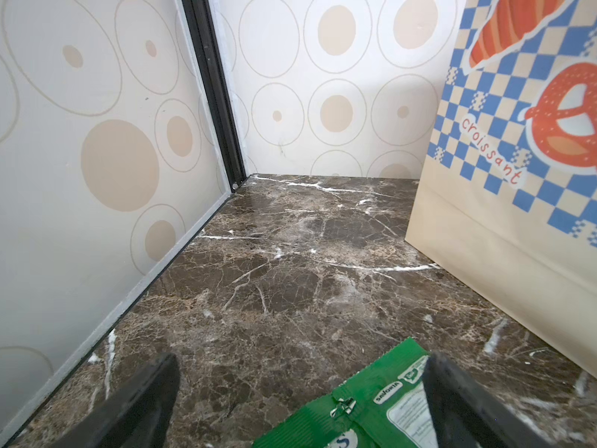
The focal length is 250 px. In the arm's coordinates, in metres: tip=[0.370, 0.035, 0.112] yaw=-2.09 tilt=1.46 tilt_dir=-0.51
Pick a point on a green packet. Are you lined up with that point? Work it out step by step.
Green packet: at (368, 404)
Where the gripper would land if lowered vertically: below the image
Gap right in the image ≈ 0.035 m
Gap up in the image ≈ 0.022 m
Image right, in the arm's axes = (cos(yaw), sin(yaw)) = (cos(-2.09), sin(-2.09)) = (-0.496, -0.868)
Image up, in the arm's axes = (-sin(yaw), cos(yaw)) = (0.868, -0.496)
Move = gap right · image right + gap up · image up = 0.035 · (-0.496, -0.868) + 0.022 · (0.868, -0.496) = (0.002, -0.041) m
Goal = tip + move = (0.370, 0.035) + (0.002, -0.041) = (0.372, -0.006) m
Distance to move = √(0.002² + (-0.041)²) = 0.041 m
Lined up (within 0.02 m)? 0.041 ≥ 0.02, so no
